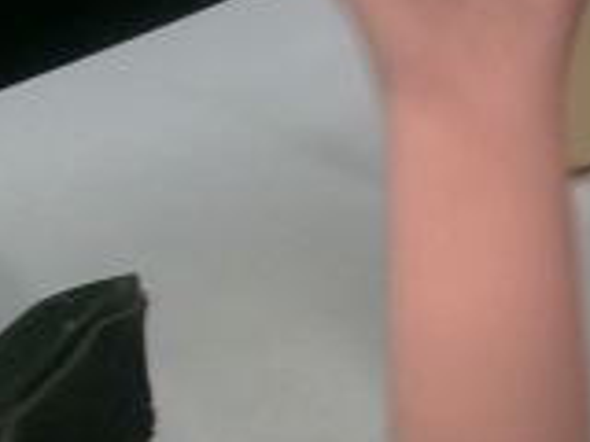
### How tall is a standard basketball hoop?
A standard basketball hoop's rim is 10 feet (about 3.05 m) above the floor.

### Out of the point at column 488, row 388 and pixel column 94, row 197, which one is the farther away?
pixel column 94, row 197

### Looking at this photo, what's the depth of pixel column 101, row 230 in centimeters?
37.6

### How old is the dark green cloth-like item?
Can't tell from the photo

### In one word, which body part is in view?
Arm

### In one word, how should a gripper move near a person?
Gently

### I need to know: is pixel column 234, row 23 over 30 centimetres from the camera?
Yep.

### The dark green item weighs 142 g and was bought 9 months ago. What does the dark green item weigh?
142 g

